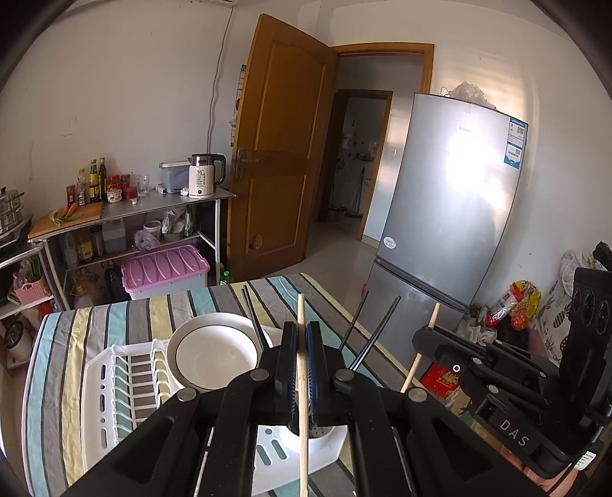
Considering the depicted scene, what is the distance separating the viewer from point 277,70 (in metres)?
1.089

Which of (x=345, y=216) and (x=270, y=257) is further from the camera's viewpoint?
(x=345, y=216)

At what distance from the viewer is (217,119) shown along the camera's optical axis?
1.339 metres

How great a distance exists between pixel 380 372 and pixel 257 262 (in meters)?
1.502

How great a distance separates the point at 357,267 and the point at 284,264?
2.536ft

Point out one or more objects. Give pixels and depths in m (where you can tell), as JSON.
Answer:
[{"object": "kettle", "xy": [203, 176], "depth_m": 1.084}, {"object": "pale wooden chopstick", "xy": [301, 428]}, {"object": "striped tablecloth", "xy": [57, 363]}, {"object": "grey fridge", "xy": [451, 214], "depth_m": 0.738}, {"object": "dish rack", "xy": [111, 382]}, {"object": "white bowl", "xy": [214, 356], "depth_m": 0.319}]

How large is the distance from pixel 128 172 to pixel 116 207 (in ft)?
1.122

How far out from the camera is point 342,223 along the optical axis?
352.2cm

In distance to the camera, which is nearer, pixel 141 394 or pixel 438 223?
pixel 141 394

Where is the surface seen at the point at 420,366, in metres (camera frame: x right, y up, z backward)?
(0.592, -0.496, -1.004)

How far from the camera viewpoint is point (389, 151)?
2393mm

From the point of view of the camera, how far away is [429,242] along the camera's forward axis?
0.835 meters

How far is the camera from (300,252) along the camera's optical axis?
7.004ft

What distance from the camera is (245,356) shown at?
32.1cm

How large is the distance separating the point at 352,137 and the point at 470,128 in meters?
3.131

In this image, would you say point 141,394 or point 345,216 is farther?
point 345,216

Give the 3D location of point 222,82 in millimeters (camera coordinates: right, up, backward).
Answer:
(-564, 1300, -1200)

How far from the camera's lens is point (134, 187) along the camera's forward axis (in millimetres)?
1097
